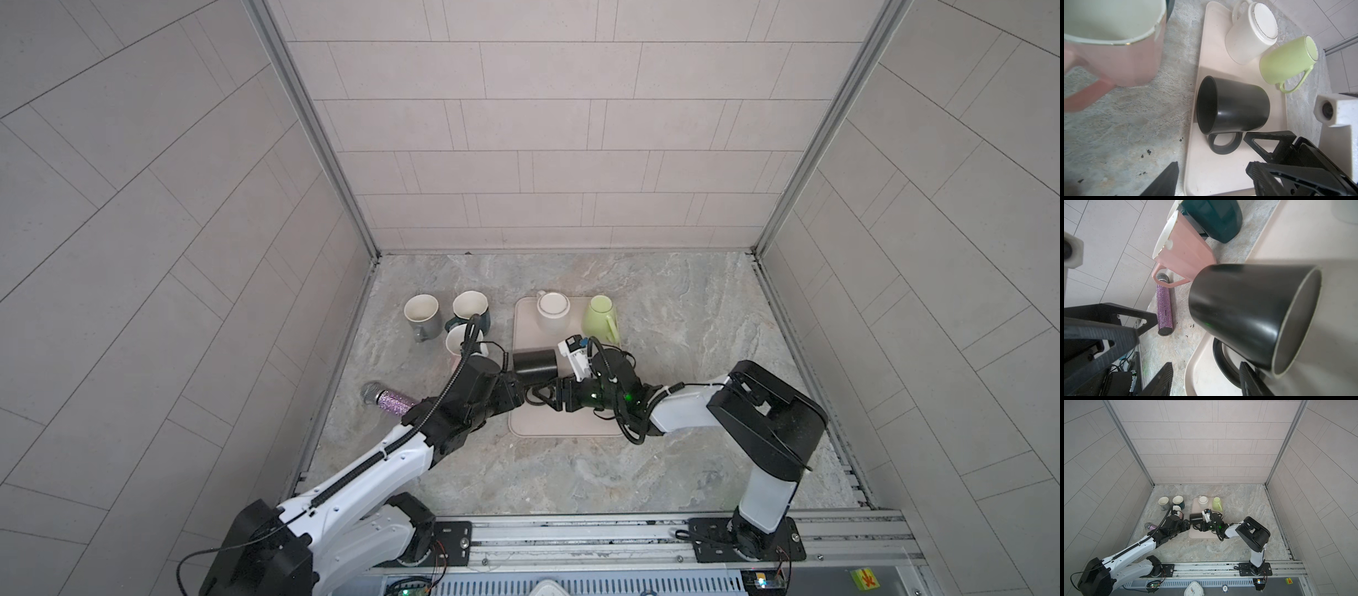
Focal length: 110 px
**Is the handle @ (x=1224, y=144) on the gripper's line, within 1in?**
no

**Advance the TCP 5in along its approach direction: would it remain short of the handle @ (x=1224, y=144)?**
no

